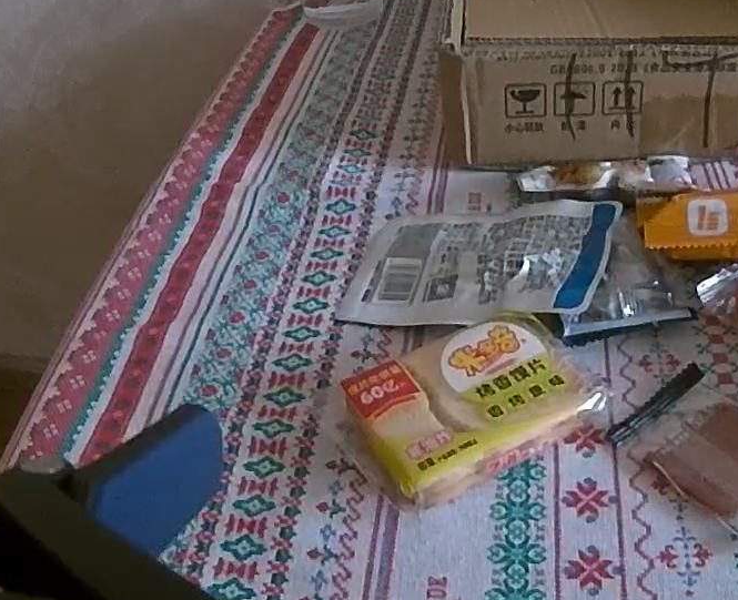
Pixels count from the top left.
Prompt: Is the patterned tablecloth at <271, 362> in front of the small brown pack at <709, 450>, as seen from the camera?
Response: No

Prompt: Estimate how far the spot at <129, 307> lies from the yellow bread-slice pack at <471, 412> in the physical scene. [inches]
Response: About 7.1 inches apart.

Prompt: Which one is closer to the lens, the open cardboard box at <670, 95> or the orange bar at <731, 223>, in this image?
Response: The orange bar is closest.

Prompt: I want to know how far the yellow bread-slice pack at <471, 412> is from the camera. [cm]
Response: Estimated at 28.7 centimeters.

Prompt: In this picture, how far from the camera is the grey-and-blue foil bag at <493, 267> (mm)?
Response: Roughly 342 millimeters.

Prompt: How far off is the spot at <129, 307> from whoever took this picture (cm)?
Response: It's 38.0 centimeters away.

